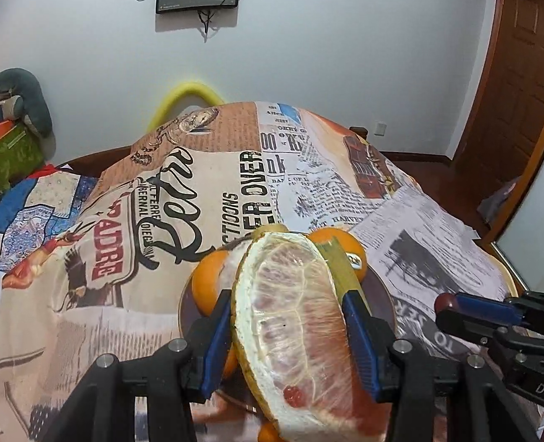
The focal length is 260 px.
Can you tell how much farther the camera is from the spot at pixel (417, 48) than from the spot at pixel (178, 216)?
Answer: 90.3 centimeters
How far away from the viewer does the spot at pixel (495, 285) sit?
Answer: 26.1 centimeters
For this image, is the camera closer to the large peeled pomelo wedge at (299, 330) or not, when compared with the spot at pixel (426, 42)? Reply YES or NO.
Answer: YES
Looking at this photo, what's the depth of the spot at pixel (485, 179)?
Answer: 153.7 centimeters
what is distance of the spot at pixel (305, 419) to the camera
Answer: 7.7 centimeters
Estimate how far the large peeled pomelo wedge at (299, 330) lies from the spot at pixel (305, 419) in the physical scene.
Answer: 3.8 centimeters
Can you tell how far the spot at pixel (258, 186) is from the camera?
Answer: 41.0 centimeters
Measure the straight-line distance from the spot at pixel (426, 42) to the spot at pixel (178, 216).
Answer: 190.3 centimeters
